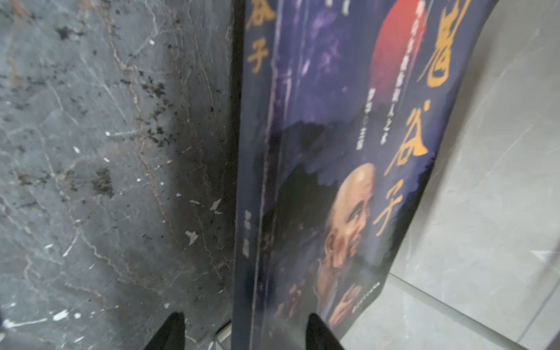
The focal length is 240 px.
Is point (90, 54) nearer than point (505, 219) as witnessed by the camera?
Yes

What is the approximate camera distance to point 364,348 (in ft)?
1.788

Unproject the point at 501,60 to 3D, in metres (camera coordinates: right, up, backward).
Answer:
(0.258, 0.126, -0.332)

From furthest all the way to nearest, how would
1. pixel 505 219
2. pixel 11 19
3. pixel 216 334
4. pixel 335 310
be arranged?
1. pixel 505 219
2. pixel 216 334
3. pixel 335 310
4. pixel 11 19

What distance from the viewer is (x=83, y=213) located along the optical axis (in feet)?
0.313

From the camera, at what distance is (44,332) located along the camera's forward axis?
94 mm

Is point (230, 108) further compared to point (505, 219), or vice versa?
point (505, 219)

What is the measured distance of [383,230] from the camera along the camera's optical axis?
169 mm

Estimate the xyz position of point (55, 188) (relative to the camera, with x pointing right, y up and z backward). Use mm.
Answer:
(-90, -5, -85)

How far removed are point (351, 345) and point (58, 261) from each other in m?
0.633

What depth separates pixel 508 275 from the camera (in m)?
0.374

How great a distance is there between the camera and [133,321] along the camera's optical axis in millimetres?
130

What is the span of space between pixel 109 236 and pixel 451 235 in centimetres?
45.7

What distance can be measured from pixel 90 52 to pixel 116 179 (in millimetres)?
49

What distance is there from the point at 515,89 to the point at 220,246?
0.386 m

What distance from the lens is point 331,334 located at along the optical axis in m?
0.080

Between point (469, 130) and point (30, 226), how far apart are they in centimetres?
45.6

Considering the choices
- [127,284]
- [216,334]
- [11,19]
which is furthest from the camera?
[216,334]

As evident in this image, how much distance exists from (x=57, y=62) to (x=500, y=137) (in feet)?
1.466

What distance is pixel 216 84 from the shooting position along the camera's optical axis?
131 millimetres

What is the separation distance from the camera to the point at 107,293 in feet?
0.371

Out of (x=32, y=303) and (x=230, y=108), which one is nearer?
(x=32, y=303)

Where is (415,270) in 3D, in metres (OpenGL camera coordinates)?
(0.230, -0.156, -0.447)
